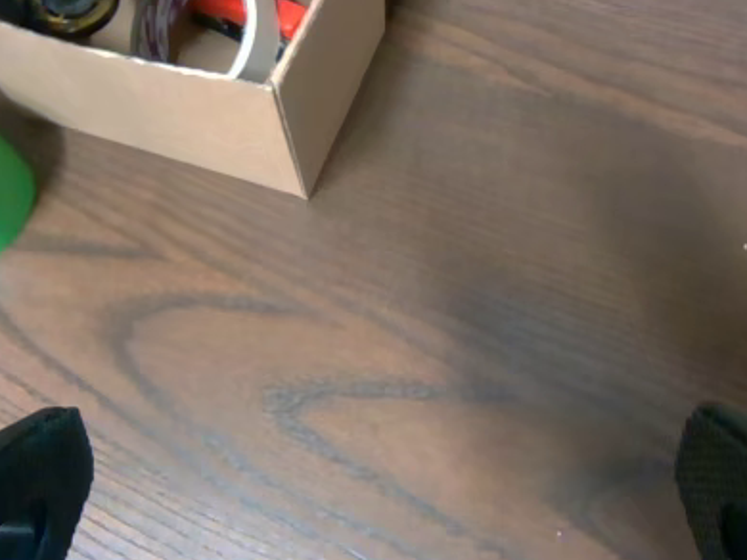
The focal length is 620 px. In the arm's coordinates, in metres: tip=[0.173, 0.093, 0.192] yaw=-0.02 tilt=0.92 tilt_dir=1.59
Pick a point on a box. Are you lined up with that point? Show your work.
Box: pixel (251, 131)
Spot straight below the gripper: (398, 523)
Gap right in the picture ≈ -0.069 m
Gap up in the picture ≈ 0.166 m
Picture right, in the arm's axes = (cos(yaw), sin(yaw)) = (cos(-0.02), sin(-0.02)) = (1.000, -0.020)
Picture up, in the arm's axes = (-sin(yaw), cos(yaw)) = (0.020, 1.000)
Move = gap right · picture right + gap up · picture up = -0.069 · (1.000, -0.020) + 0.166 · (0.020, 1.000) = (-0.066, 0.167) m
New position = tip + move = (0.173, 0.093) + (-0.066, 0.167) = (0.107, 0.260) m
Distance to move = √((-0.066)² + 0.167²) = 0.180 m
Lined up (within 0.02 m)? 0.180 ≥ 0.02, so no
